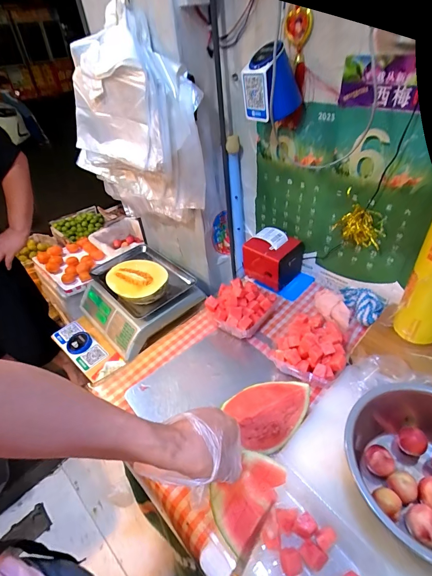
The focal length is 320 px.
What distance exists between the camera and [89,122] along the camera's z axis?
818 mm

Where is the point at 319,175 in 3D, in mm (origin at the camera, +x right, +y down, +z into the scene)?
(247, -267, 756)

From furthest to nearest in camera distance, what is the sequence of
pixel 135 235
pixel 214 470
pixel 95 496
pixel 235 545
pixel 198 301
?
pixel 135 235 > pixel 95 496 > pixel 198 301 > pixel 235 545 > pixel 214 470

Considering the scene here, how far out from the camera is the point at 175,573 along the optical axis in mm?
1016

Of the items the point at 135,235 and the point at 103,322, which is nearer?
the point at 103,322

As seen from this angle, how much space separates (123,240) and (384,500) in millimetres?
1742

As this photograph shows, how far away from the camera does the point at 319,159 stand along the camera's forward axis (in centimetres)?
74.1

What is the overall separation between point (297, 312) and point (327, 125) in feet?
1.46

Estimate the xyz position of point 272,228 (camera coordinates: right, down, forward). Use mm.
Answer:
(158, -166, 890)

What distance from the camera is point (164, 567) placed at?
3.478 feet

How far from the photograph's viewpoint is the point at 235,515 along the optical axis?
0.43 meters

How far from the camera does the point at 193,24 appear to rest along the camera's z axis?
0.68 m

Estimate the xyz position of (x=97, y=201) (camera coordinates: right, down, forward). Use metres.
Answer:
(-0.907, -0.662, 2.431)

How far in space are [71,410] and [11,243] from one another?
0.97m

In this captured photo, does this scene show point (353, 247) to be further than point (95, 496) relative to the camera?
No

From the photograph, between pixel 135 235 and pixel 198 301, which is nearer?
pixel 198 301

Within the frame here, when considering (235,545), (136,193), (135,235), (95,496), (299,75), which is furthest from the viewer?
(135,235)

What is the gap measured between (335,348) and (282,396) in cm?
17.0

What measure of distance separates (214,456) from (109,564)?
1.14m

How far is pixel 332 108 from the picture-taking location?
2.252 feet

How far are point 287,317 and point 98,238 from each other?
4.350 ft

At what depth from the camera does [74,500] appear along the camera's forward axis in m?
1.33

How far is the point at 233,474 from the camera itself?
0.38m
